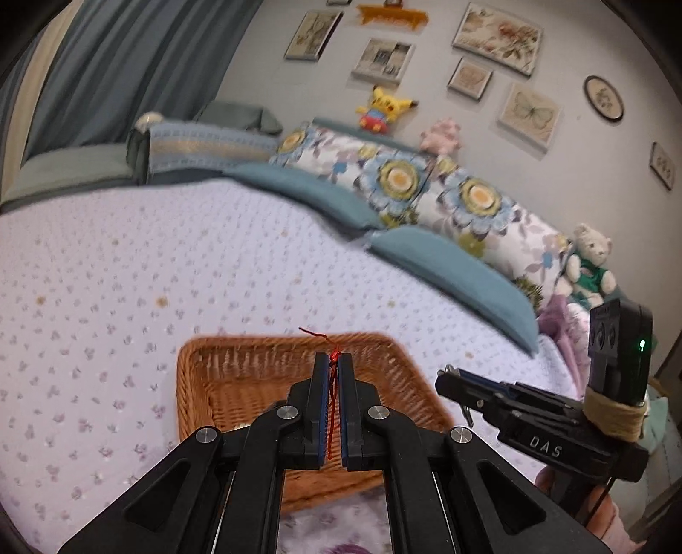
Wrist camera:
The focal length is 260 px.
**How much distance lies between the spot at pixel (265, 285) and the spot at pixel (312, 246), point to point in centimetres?**
26.0

**I'd like the distance from the camera to the spot at pixel (558, 261). (in centimetres)**
73.7

**Find which of the spot at pixel (265, 285) and the spot at pixel (208, 93) lies farther from the camera.**
spot at pixel (208, 93)

**Find which of the spot at pixel (286, 89) and the spot at pixel (114, 319) lies farther from the camera.**
spot at pixel (286, 89)

**Could you figure out which of the spot at pixel (303, 158) and the spot at pixel (312, 246) is farther away?**
spot at pixel (303, 158)

**Give me the direct distance from the spot at pixel (303, 158) to the spot at pixel (114, 319). (in centimetres)**
99.3

